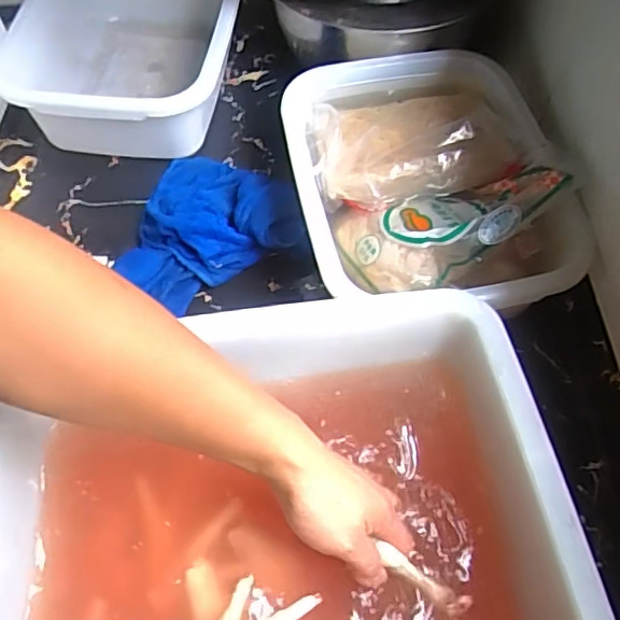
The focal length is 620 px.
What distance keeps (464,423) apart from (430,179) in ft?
0.738

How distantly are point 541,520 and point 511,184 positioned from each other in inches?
11.31

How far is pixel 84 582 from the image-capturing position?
442 mm

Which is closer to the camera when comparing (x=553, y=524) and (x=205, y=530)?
(x=553, y=524)

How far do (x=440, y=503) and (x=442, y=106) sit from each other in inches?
14.92

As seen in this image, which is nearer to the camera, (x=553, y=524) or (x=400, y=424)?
(x=553, y=524)

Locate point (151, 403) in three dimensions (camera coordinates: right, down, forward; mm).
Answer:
(-88, 51, 344)

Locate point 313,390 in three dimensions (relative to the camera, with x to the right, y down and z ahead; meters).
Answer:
(0.003, 0.065, 0.503)

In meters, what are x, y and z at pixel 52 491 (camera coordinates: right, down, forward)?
(-0.193, 0.135, 0.465)

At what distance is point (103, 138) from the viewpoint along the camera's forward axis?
72.3cm

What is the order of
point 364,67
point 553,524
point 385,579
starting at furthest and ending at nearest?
point 364,67, point 385,579, point 553,524

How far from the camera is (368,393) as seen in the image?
1.630 feet

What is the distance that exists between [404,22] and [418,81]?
0.059m

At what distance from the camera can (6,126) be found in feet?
2.383

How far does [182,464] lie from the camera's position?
48.8 centimetres

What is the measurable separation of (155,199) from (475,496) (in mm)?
455

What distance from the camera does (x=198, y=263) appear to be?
2.091 ft

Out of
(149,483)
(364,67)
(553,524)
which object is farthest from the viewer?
(364,67)

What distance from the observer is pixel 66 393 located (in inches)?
12.87

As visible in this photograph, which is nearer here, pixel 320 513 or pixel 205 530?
pixel 320 513

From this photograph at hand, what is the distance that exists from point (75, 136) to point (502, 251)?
500 mm

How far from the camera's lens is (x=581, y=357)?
1.859 feet

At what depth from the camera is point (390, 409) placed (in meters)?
0.488
